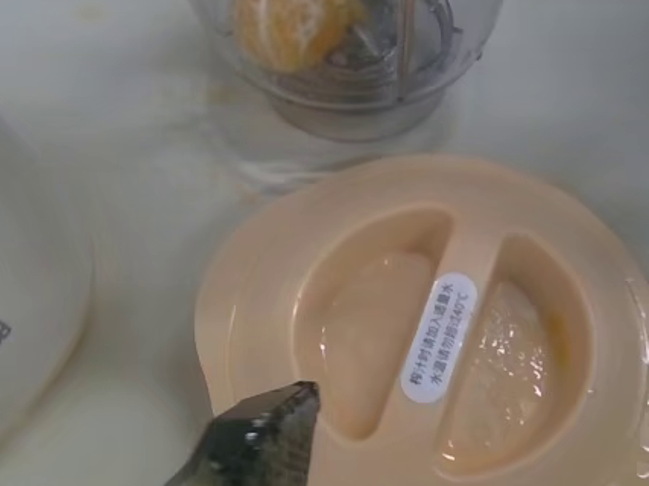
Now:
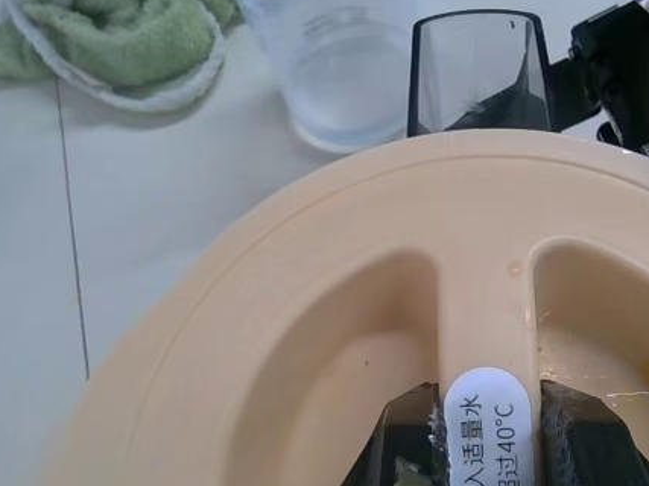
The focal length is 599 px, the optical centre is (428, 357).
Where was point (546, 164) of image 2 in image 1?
moved
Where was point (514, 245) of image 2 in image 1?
moved
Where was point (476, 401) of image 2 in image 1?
moved
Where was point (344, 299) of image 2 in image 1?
moved
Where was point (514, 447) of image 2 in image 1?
moved
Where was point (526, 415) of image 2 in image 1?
moved
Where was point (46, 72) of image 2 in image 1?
out of view
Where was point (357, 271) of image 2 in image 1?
moved
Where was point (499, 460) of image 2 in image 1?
moved
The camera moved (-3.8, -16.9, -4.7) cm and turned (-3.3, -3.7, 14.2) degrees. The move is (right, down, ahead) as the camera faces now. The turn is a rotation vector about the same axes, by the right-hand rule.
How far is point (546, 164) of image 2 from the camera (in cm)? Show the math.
Match in image 1: it moved, so can't triangulate
Depth ≈ 11.2 cm
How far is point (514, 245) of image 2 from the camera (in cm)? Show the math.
Match in image 1: it moved, so can't triangulate
Depth ≈ 10.5 cm
